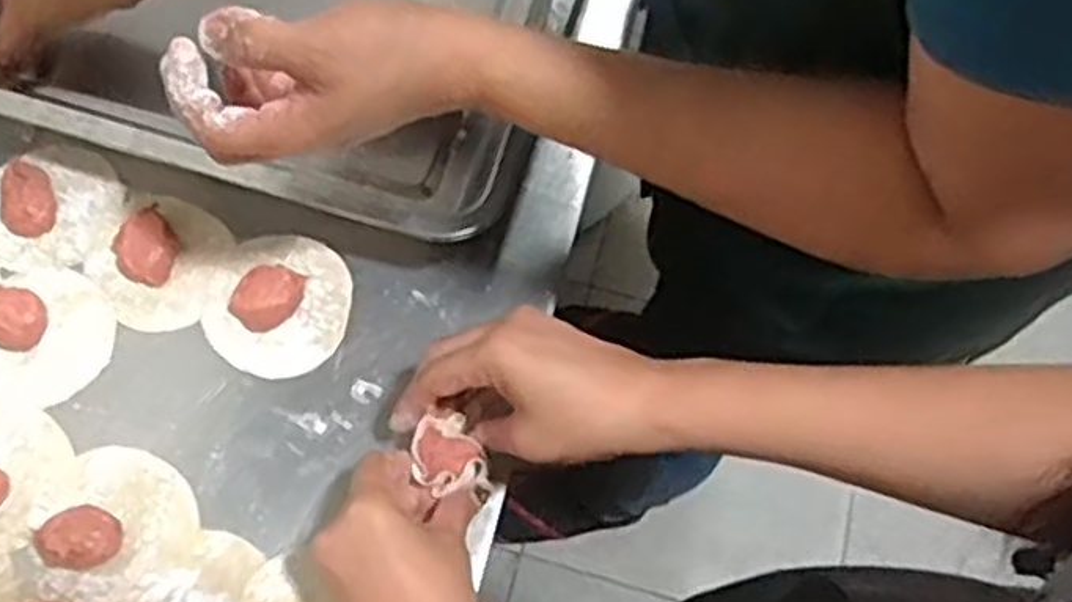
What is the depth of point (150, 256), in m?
0.56
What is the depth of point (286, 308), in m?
0.55
